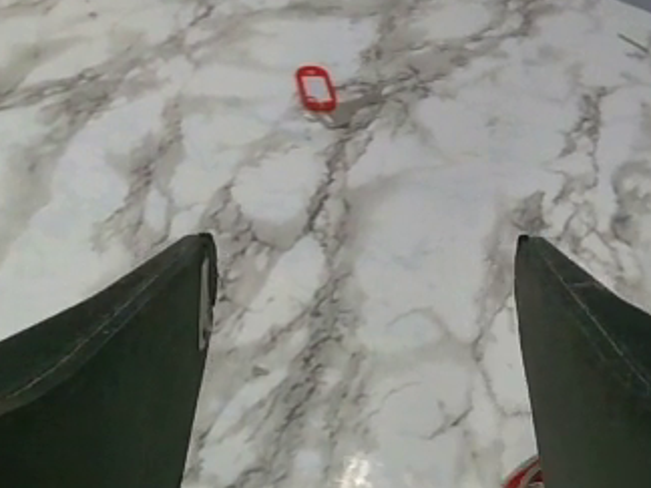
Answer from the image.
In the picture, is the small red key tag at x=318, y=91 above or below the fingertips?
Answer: Above
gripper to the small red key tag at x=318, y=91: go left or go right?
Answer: Left
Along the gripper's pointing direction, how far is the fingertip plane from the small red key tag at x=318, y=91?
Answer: 27.4 cm
